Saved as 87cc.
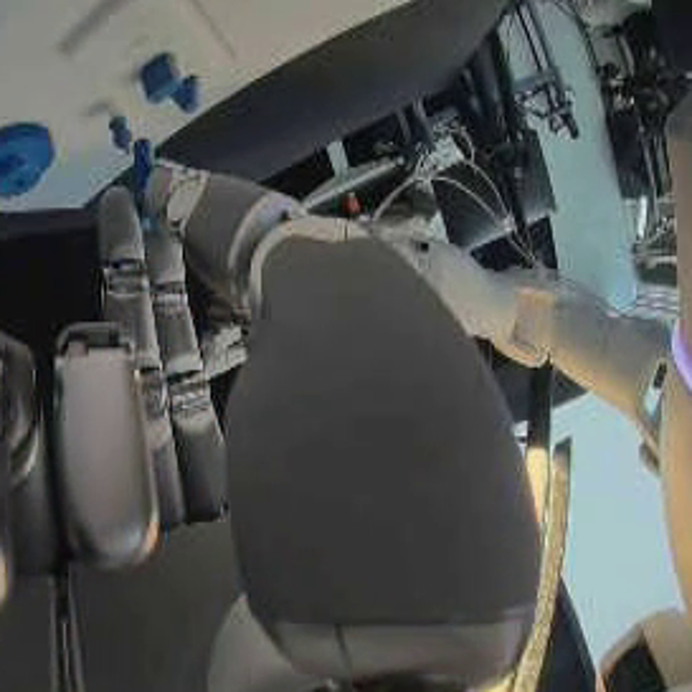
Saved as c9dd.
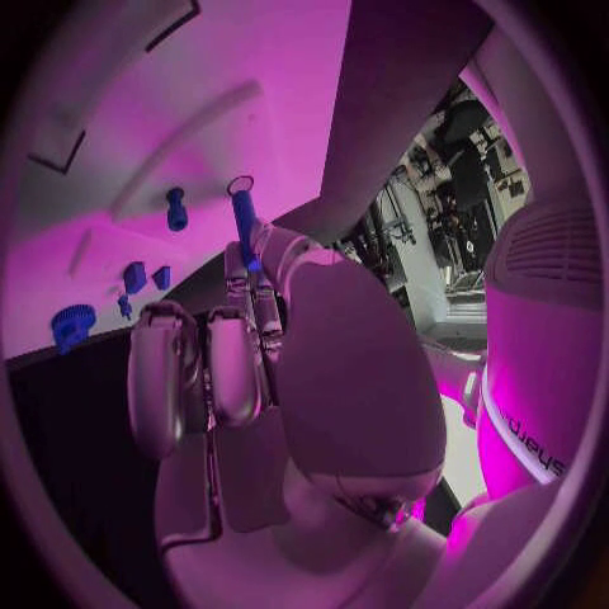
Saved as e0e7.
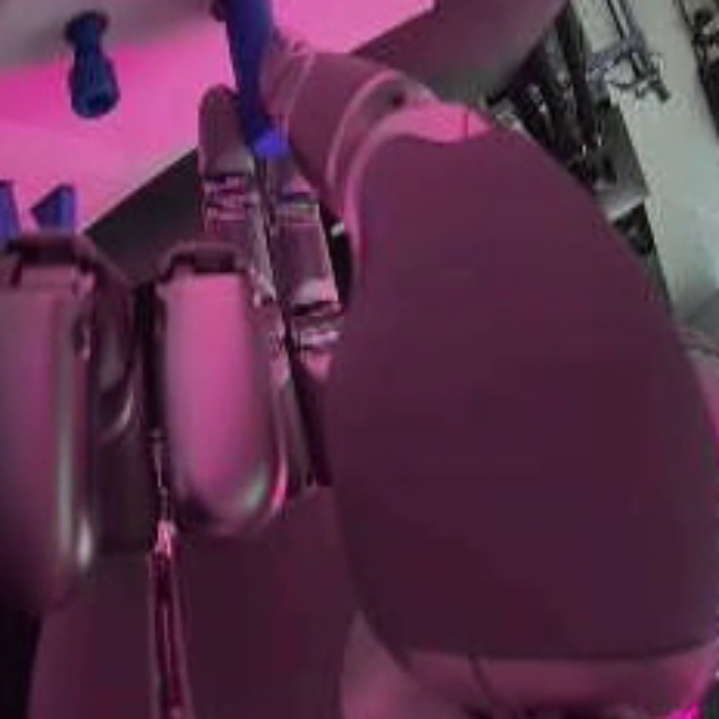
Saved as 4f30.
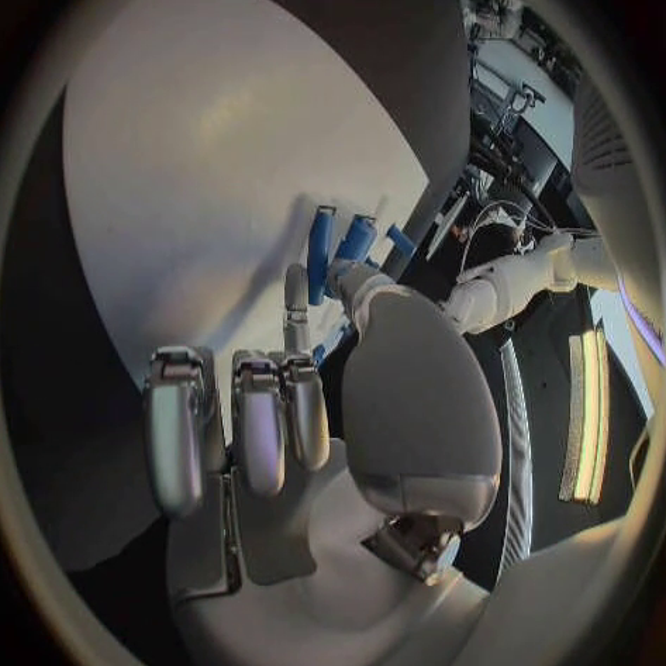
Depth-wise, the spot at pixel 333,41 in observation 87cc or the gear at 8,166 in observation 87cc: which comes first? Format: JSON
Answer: {"result": "gear at 8,166 in observation 87cc"}
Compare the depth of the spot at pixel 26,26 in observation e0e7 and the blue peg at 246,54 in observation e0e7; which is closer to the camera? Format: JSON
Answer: {"result": "spot at pixel 26,26 in observation e0e7"}
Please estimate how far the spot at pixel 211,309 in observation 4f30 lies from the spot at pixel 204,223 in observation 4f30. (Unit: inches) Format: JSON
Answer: {"result_in": 1.8}
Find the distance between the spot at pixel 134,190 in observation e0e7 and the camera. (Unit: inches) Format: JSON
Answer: {"result_in": 8.9}
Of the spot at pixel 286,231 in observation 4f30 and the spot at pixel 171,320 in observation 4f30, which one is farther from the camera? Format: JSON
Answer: {"result": "spot at pixel 286,231 in observation 4f30"}
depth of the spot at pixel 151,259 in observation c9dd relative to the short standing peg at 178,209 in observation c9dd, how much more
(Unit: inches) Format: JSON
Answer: {"result_in": 1.7}
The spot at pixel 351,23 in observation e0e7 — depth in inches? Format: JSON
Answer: {"result_in": 6.7}
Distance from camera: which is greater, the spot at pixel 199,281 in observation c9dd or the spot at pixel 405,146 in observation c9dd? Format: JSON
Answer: {"result": "spot at pixel 199,281 in observation c9dd"}
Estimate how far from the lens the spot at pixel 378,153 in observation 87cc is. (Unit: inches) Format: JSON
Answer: {"result_in": 63.6}
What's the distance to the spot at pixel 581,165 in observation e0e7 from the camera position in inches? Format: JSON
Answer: {"result_in": 20.3}
